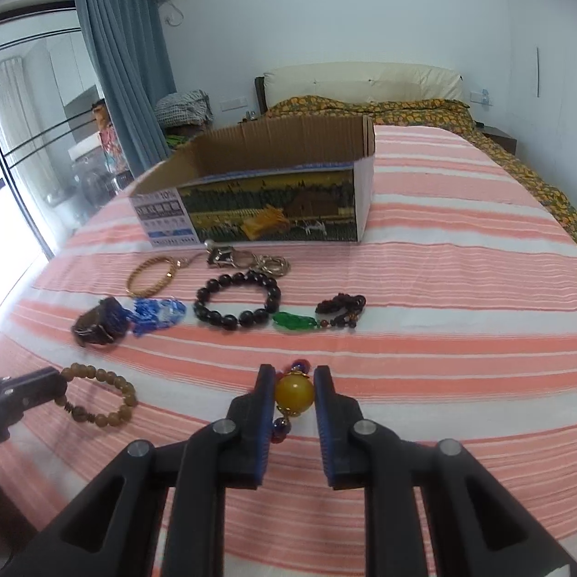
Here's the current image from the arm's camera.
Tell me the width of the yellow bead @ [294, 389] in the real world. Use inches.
0.7
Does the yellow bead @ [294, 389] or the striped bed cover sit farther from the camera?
striped bed cover
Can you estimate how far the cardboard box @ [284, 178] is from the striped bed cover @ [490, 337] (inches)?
8.6
